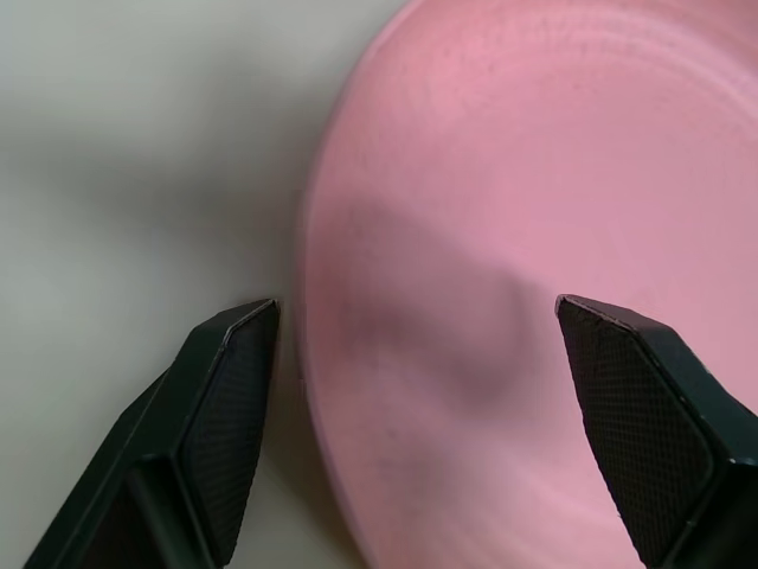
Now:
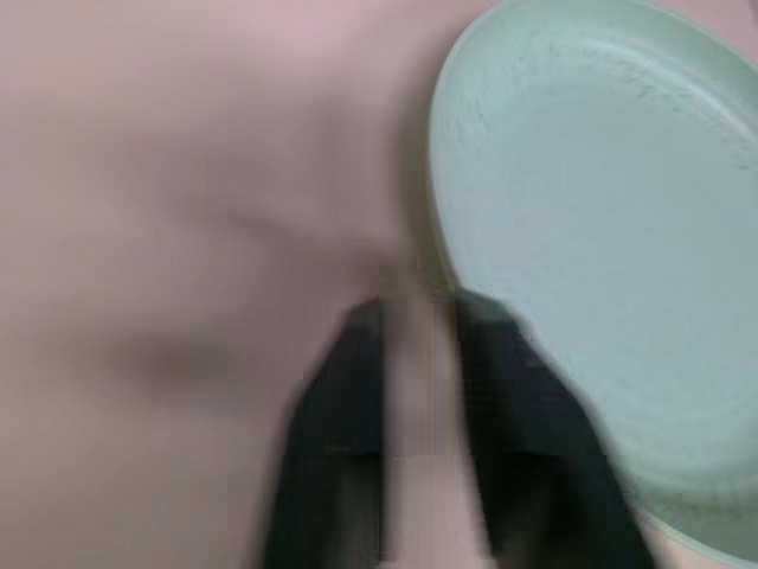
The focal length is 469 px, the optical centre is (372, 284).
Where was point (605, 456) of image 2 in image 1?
on the gripper
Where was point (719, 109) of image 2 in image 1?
out of view
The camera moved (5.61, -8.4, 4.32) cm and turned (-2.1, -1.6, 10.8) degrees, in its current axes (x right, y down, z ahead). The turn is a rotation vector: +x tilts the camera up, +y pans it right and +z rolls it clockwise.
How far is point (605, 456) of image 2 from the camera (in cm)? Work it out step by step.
In image 1: it moves with the camera, so can't triangulate
Depth: about 6.2 cm
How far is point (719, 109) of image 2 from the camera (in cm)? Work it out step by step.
In image 1: out of view, so can't triangulate
Depth: about 19.7 cm
